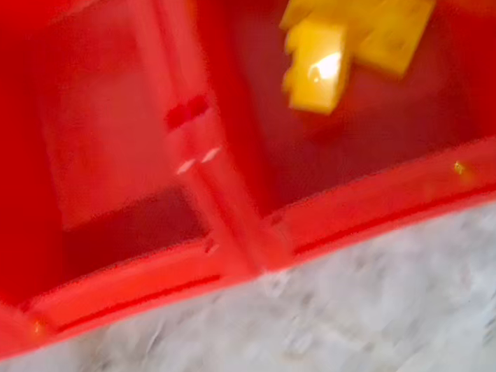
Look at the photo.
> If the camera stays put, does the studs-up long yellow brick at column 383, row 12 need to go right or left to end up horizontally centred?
left
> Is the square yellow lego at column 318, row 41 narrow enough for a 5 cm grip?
yes
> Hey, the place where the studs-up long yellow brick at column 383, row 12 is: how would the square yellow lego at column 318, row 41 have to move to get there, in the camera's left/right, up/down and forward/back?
right 3.2 cm, up 2.0 cm, forward 2.0 cm
